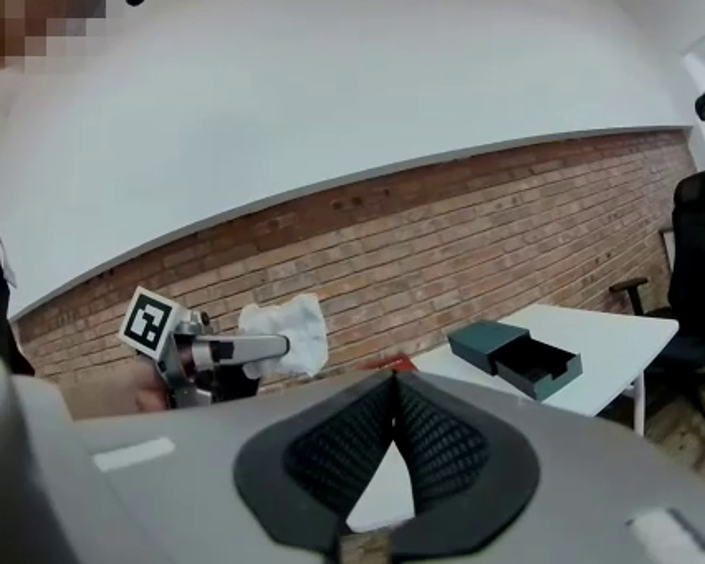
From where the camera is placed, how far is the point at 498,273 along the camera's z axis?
2.939 feet

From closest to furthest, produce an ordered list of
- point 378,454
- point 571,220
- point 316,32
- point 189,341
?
point 378,454 → point 189,341 → point 316,32 → point 571,220

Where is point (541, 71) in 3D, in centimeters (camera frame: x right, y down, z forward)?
(88.2, -100.6, 72.8)

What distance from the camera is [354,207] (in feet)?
2.981

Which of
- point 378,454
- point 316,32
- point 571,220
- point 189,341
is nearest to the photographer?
point 378,454

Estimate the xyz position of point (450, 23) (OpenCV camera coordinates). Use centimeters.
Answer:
(40.8, -119.2, 73.4)

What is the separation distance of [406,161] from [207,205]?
2.263 ft

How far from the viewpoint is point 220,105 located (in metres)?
0.758

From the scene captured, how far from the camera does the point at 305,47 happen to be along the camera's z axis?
0.747 m

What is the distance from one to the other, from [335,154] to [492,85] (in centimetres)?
74.6

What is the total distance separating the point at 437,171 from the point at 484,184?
8.29 inches

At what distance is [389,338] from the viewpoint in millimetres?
913

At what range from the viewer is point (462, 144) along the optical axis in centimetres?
75.4

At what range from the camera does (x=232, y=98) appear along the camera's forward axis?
2.485ft

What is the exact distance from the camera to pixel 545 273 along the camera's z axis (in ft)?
2.913

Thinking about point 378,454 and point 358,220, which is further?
point 358,220

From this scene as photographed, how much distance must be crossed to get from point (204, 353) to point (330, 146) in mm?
729

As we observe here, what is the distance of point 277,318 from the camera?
305mm

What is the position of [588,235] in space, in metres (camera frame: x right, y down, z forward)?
(1.138, -0.197, 0.875)

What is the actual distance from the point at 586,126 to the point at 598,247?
0.617 metres

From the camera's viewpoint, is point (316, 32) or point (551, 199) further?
point (551, 199)

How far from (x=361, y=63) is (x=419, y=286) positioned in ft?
2.951
